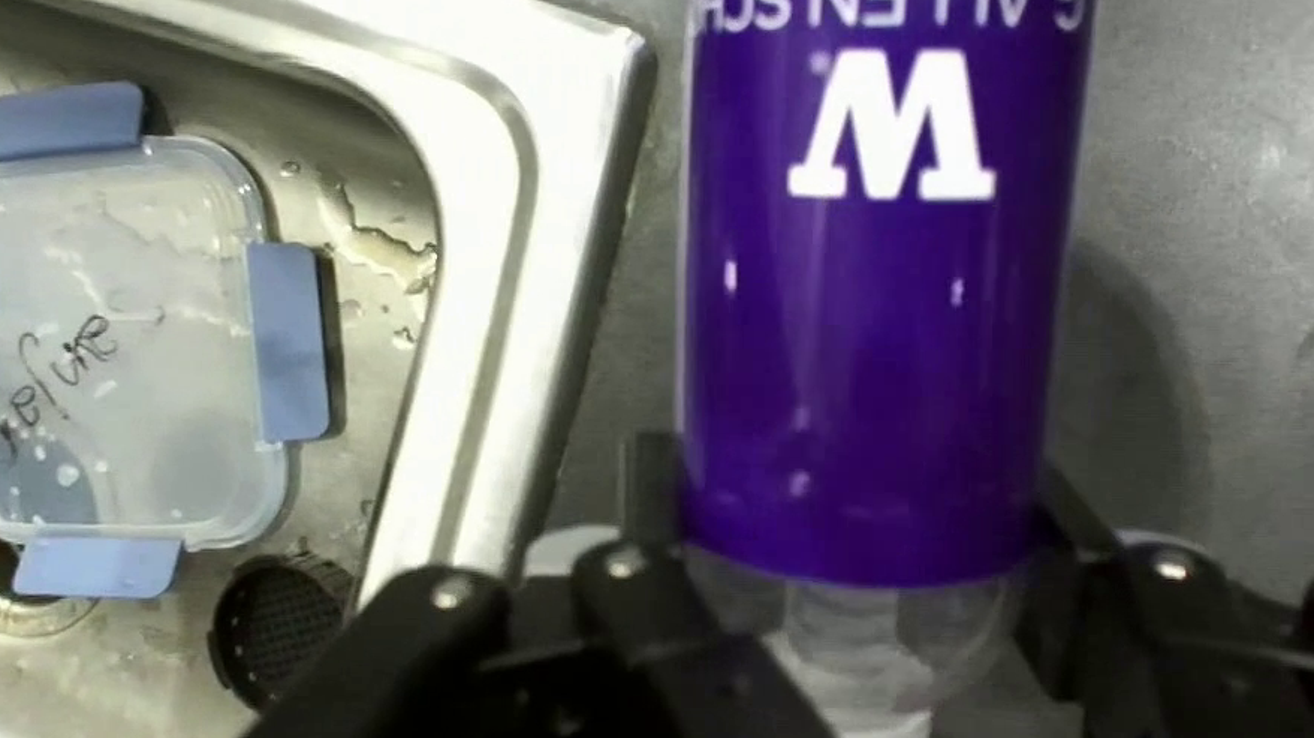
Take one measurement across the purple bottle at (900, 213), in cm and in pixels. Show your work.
Actual size ≈ 4.6 cm
Opposite edges: (686, 207), (1068, 219)
Apparent size = √((1068 - 686)² + (219 - 207)²) = 382 px
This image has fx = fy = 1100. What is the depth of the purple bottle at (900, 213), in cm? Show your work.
Depth = focal length × actual size / apparent size = 1100 × 4.6 / 382 = 13.2 cm
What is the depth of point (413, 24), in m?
0.281
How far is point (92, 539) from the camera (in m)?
0.470
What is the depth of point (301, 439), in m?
0.443
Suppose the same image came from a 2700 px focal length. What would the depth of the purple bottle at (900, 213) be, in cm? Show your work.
Depth = focal length × actual size / apparent size = 2700 × 4.6 / 382 = 32.5 cm
